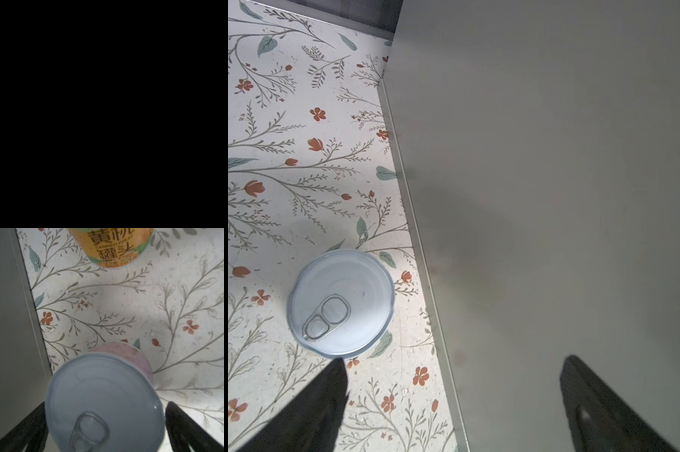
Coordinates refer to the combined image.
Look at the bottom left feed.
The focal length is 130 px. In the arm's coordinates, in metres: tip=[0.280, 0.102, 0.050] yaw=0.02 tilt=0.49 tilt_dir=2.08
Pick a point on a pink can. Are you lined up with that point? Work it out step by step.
Pink can: pixel (104, 389)
Spot straight below the gripper: (107, 408)
Gap right in the picture ≈ 0.003 m
Gap up in the picture ≈ 0.022 m
Picture right, in the arm's axes = (cos(yaw), sin(yaw)) = (cos(0.02), sin(0.02)) = (1.000, 0.020)
Picture up, in the arm's axes = (-sin(yaw), cos(yaw)) = (-0.020, 1.000)
Move = gap right × picture right + gap up × picture up = 0.003 × (1.000, 0.020) + 0.022 × (-0.020, 1.000) = (0.003, 0.022) m
Goal = tip + move = (0.280, 0.102) + (0.003, 0.022) = (0.283, 0.124) m
Length of the move = √(0.003² + 0.022²) = 0.022 m
Lined up (within 0.02 m)? 0.022 ≥ 0.02, so no
